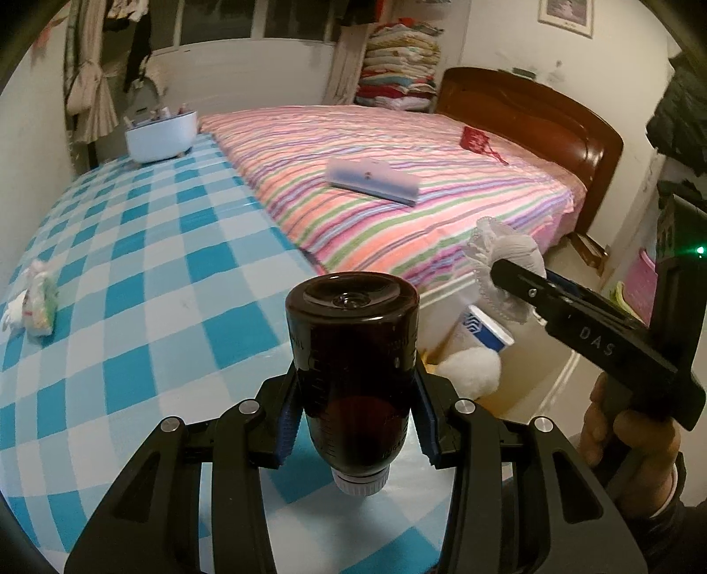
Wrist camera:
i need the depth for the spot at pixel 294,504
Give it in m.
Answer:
around 0.125m
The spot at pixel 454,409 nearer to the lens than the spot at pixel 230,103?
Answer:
yep
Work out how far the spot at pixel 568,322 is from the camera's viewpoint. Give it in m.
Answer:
around 0.092m
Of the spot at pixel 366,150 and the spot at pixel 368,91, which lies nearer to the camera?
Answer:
the spot at pixel 366,150
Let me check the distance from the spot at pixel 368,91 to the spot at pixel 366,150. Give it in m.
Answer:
around 2.293m
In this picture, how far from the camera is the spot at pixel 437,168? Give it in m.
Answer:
around 0.599m
